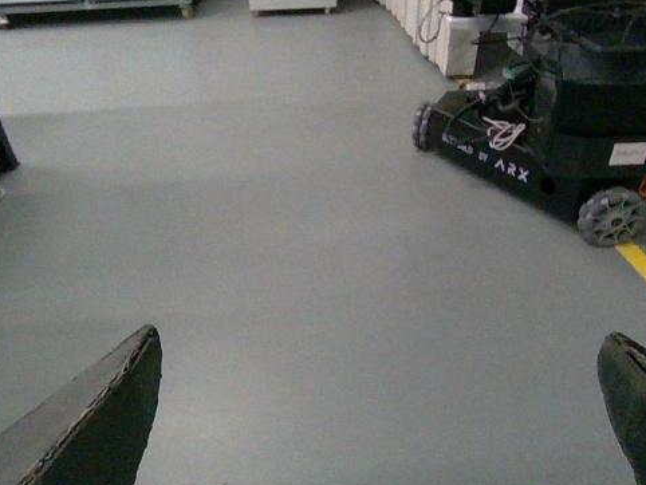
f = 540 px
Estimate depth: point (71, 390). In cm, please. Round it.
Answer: It's about 8cm away.
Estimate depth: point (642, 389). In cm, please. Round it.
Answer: It's about 9cm away.
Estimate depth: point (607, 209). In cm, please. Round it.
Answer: It's about 115cm away.
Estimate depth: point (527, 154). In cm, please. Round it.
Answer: It's about 127cm away.
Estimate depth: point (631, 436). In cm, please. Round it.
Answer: It's about 9cm away.
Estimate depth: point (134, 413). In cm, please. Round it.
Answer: It's about 9cm away.
